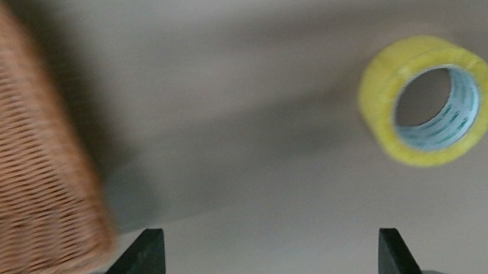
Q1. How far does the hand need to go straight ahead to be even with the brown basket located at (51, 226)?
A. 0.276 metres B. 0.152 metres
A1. B

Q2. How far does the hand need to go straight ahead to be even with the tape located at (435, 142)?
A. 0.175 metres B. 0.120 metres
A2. A

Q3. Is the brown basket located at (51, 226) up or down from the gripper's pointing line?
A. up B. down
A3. B

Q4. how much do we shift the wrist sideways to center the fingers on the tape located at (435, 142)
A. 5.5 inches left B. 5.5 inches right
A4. B

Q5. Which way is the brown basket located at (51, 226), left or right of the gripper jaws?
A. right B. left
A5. B

